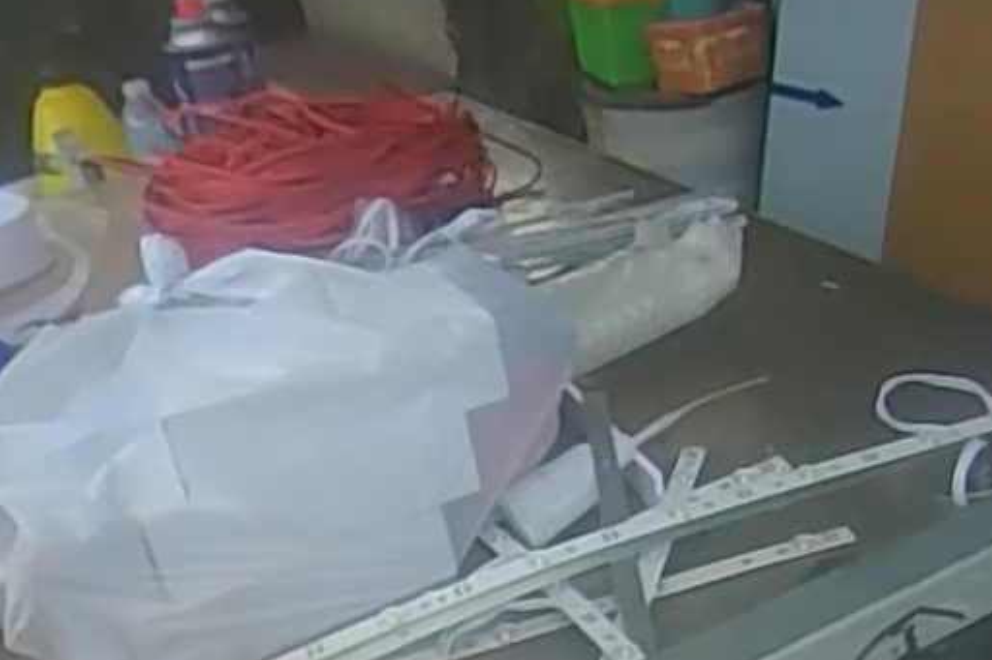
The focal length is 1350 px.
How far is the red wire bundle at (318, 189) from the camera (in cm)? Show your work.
Opposite edges: (143, 186), (488, 151)
Actual size ≈ 31.1 cm
Apparent size = √((488 − 143)² + (186 − 151)²) = 347 px
Depth = focal length × actual size ÷ apparent size = 1350 × 31.1 ÷ 347 = 121.0 cm
